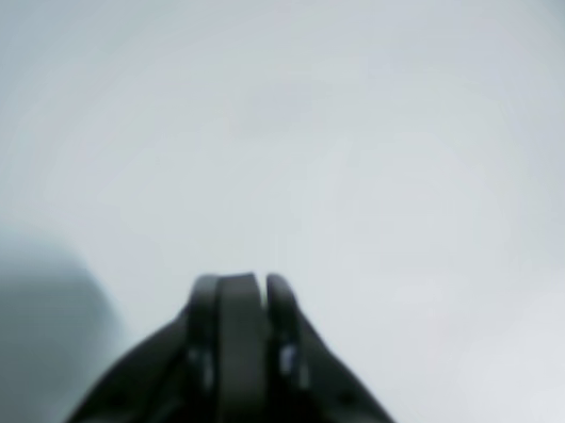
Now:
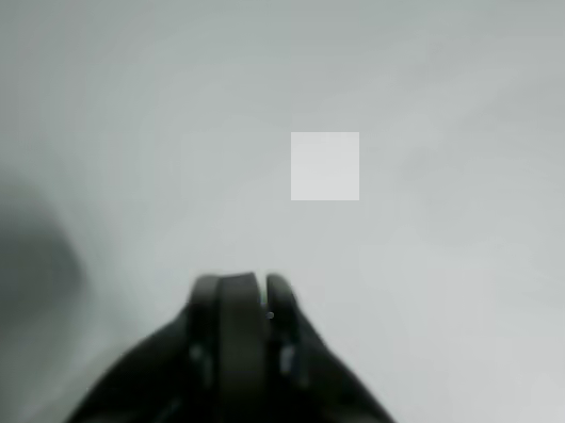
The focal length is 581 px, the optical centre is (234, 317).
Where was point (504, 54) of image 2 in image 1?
[158, 105]
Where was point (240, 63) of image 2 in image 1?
out of view
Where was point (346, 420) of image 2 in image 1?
on the gripper
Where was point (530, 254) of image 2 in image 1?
hidden
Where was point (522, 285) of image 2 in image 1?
hidden
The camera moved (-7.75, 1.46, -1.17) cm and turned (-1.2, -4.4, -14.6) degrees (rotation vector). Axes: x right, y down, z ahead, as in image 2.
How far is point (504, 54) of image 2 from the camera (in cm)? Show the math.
In image 1: (158, 105)
Lens distortion: small
Without the rotation = (158, 105) rotated by (1.2, 4.4, 14.6) degrees = (260, 85)
Disparity in x = 260 - 504 = -244 px
Pixels from centre = 260 - 234 = 26 px
Depth = (focal length * move right - pixels from centre * move ahead) / disparity = (581 * (-7.75) - 26 * (-1.17)) / (-244) = (-4502.75 - (-30.42)) / (-244) = -4472.33 / (-244) = 18.3 cm
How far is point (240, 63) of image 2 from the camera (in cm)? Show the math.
In image 1: out of view, so can't triangulate
Estimated depth ~ 19.1 cm
